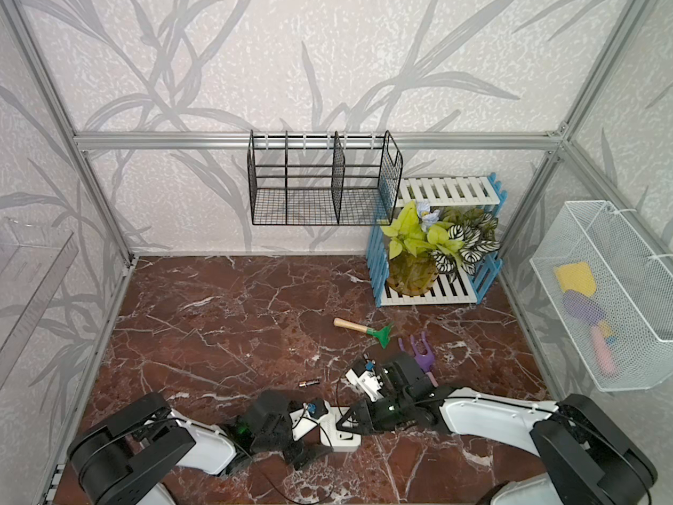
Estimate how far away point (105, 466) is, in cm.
45.5
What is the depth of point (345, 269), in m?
1.199
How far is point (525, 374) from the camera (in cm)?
97.1
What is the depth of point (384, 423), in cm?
76.8
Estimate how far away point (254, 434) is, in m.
0.697
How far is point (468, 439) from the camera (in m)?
0.872
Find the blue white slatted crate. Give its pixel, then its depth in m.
(468, 285), 1.138 m
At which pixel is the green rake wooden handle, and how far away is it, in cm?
(382, 333), 104.4 cm
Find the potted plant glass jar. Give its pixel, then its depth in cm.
(430, 244), 91.7 cm
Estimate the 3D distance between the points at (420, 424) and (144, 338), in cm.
72.4
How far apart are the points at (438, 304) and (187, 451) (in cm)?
83.0
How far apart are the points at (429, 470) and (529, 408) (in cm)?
39.2
